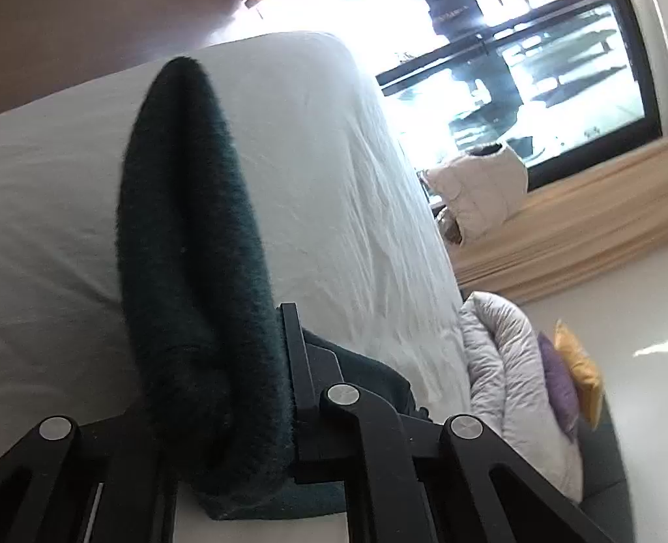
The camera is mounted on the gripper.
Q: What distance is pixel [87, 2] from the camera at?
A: Roughly 83.5 centimeters
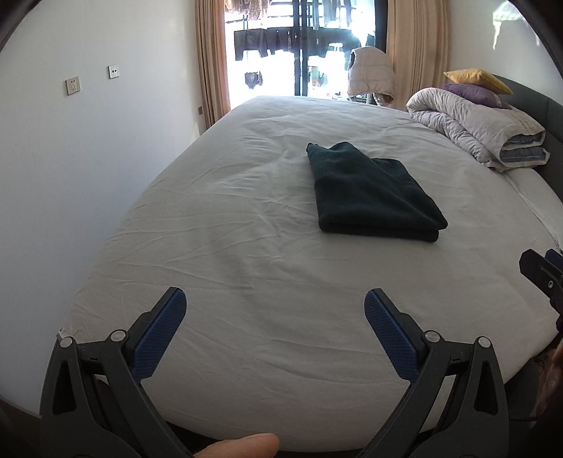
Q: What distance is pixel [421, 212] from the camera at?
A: Roughly 29.9 centimeters
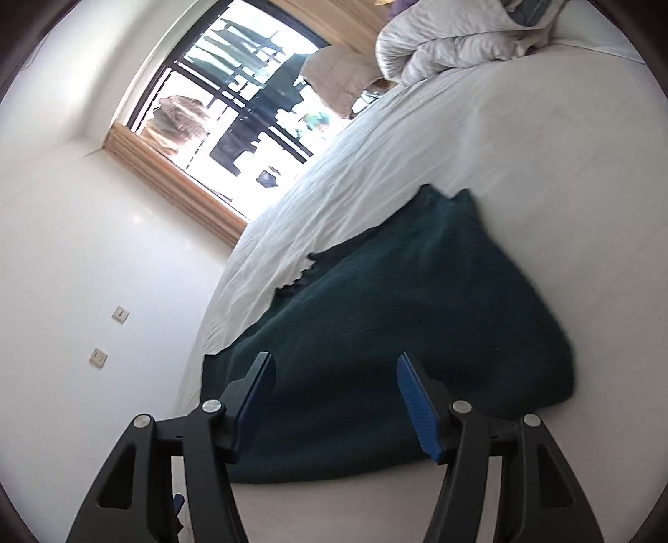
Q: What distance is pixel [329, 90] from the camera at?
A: Roughly 146.4 centimeters
